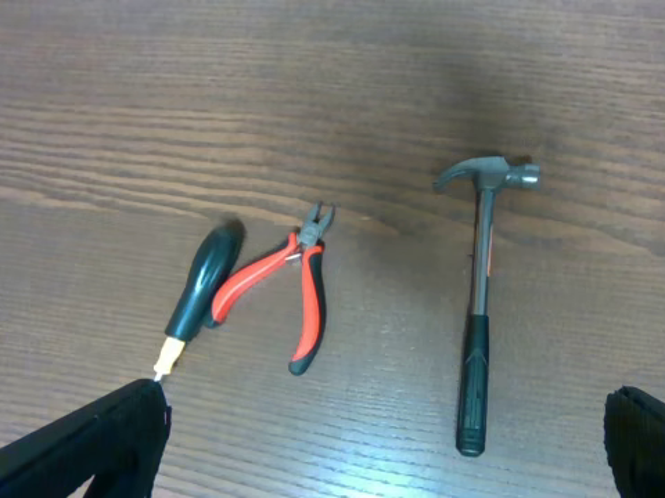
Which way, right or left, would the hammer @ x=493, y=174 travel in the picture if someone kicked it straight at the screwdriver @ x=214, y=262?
Left.
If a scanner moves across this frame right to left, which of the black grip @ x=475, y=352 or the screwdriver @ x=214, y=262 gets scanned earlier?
The black grip.
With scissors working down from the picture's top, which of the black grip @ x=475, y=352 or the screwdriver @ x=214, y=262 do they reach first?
The screwdriver.
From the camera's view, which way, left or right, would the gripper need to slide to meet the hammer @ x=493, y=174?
Right.
